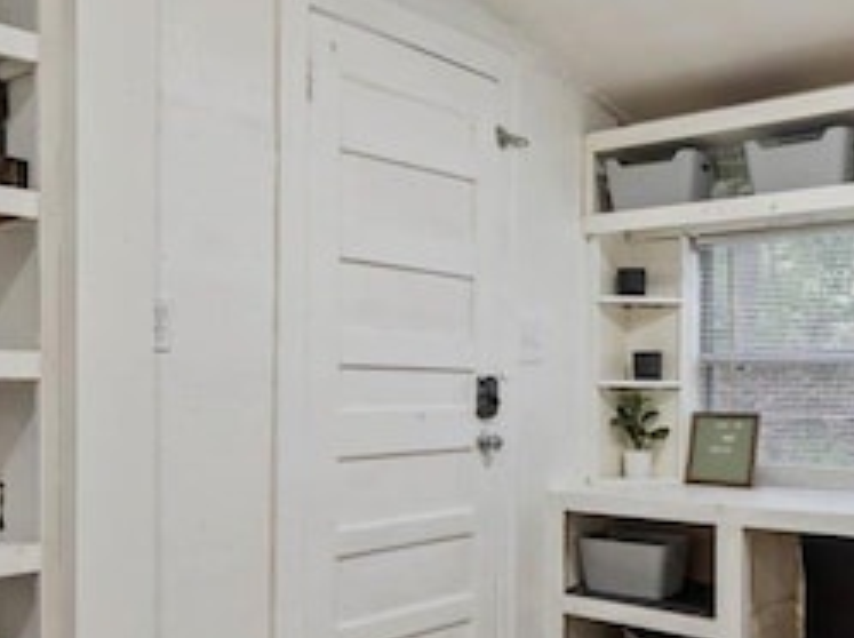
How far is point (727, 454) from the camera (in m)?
3.645
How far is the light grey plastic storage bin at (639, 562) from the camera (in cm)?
349.4
